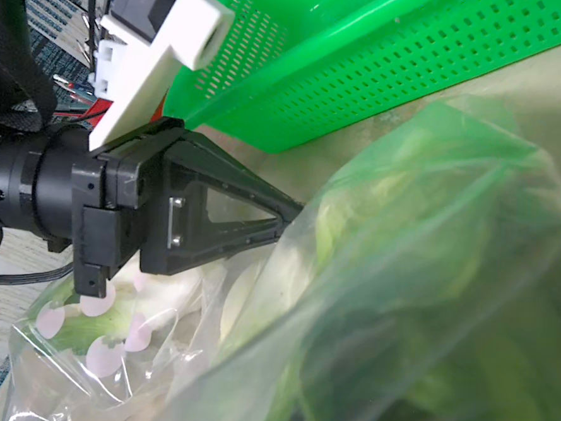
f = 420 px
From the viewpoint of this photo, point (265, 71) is 10 inches away.
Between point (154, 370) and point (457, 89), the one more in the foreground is point (457, 89).
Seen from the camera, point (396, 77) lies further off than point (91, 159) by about 2 inches.
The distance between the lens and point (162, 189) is 9 inches.
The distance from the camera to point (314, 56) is 9 inches.
